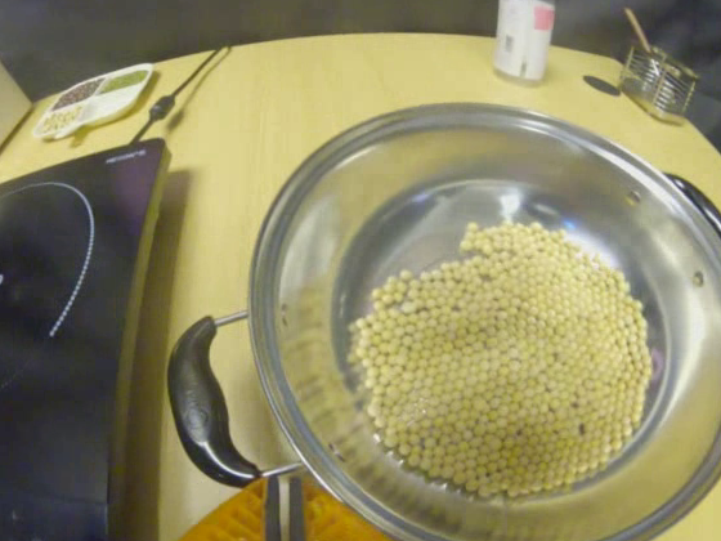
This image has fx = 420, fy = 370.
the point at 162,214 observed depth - 0.297 m
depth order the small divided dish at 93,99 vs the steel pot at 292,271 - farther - the small divided dish
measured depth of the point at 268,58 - 0.461 m
